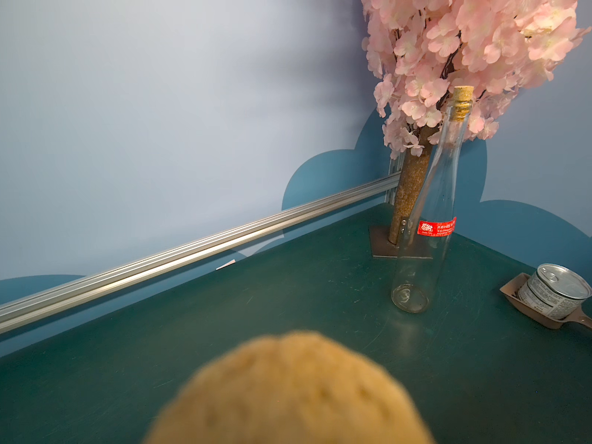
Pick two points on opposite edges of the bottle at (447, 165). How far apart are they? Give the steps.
Actual span ≈ 33.7 cm
Edges: (403, 310), (472, 87)
Span in the image = √((472 − 403)² + (310 − 87)²) = 233 px
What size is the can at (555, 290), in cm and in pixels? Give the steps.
Actual span ≈ 9.4 cm
Edges: (538, 311), (573, 271)
Span in the image = √((573 − 538)² + (311 − 271)²) = 53 px
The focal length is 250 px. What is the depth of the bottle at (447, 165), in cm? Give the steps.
Distance = focal length × actual span / span in the image = 250 × 33.7 / 233 = 36.2 cm
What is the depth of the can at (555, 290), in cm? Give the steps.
Distance = focal length × actual span / span in the image = 250 × 9.4 / 53 = 44.3 cm
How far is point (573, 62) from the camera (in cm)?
46.0
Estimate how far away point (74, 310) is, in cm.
44.5
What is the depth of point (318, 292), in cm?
50.8
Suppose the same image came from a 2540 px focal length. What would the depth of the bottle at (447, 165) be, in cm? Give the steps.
Distance = focal length × actual span / span in the image = 2540 × 33.7 / 233 = 367.4 cm
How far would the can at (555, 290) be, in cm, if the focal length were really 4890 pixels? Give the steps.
Distance = focal length × actual span / span in the image = 4890 × 9.4 / 53 = 867.3 cm
